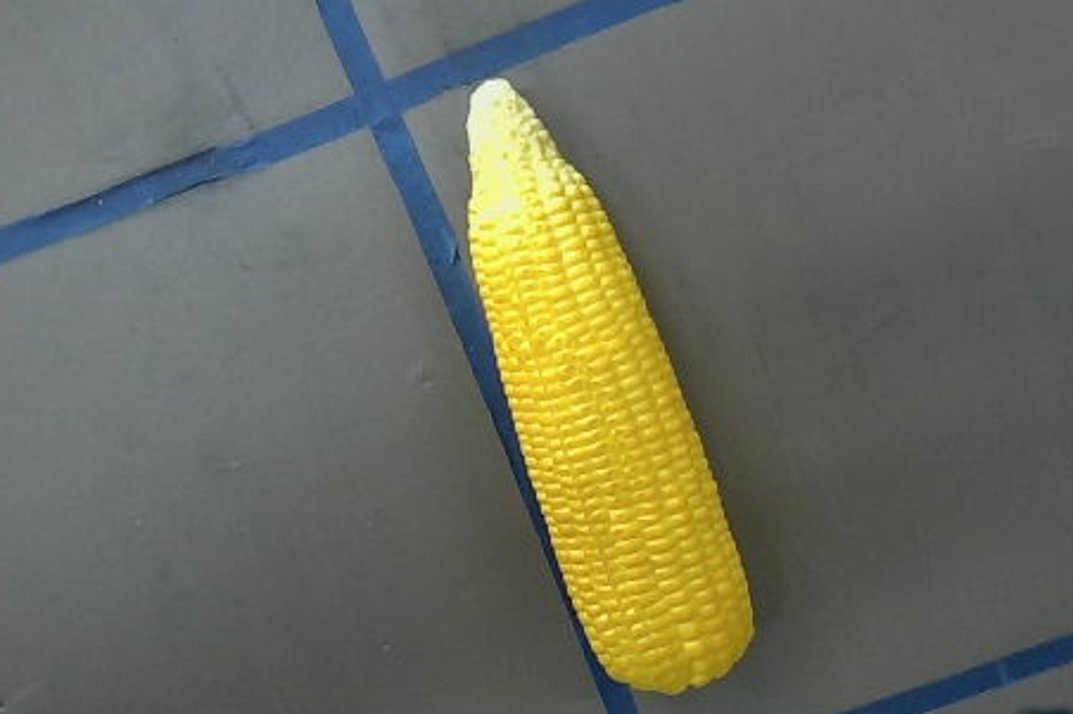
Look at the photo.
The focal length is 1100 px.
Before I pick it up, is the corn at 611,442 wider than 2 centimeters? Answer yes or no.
yes
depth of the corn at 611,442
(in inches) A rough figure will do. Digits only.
12
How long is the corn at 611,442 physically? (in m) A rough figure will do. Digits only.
0.18
